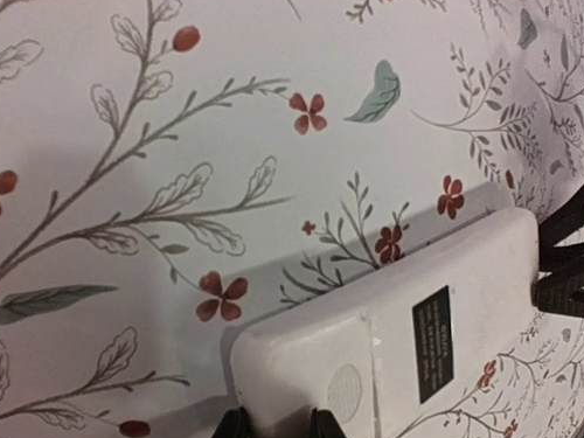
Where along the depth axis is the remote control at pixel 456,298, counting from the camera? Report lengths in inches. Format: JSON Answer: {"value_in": 4.6}
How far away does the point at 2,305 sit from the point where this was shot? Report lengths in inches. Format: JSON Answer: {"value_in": 2.8}
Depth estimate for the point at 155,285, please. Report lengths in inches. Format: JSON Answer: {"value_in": 3.5}
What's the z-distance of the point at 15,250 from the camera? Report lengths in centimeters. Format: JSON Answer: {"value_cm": 7.2}
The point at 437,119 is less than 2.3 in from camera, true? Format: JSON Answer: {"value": false}
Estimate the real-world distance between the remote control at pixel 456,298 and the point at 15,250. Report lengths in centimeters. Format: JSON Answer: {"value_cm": 12.2}
